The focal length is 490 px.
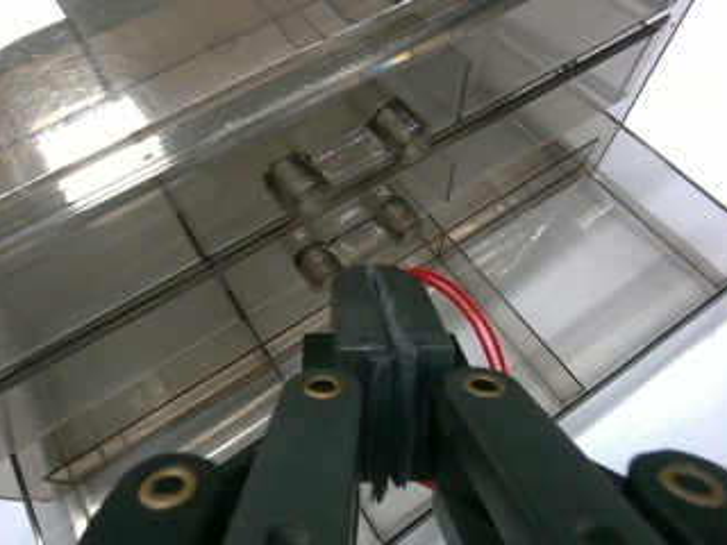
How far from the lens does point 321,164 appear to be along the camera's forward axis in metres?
0.101

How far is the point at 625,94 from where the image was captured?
177 mm

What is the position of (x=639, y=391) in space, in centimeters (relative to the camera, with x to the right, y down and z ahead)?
(9.1, 3.9, 16.8)

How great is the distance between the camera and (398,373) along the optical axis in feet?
0.261

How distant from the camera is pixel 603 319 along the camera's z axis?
0.180 m

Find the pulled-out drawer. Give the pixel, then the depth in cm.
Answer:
(648, 255), 19.2 cm

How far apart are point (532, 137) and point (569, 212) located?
5.5cm

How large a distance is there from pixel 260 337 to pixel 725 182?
198mm

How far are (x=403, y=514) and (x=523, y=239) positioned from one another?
0.110 meters

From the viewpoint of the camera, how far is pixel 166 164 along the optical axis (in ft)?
0.276

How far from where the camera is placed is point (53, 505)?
15.1 centimetres

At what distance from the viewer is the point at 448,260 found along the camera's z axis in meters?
0.190

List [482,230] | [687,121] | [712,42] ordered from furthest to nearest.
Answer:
[712,42]
[687,121]
[482,230]

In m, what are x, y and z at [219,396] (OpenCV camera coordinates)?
(-0.050, 0.043, 0.166)

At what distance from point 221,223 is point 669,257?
0.169 m

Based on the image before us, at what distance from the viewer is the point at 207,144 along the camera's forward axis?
8.6 centimetres

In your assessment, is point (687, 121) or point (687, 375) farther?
point (687, 121)

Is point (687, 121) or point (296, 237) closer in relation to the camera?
point (296, 237)
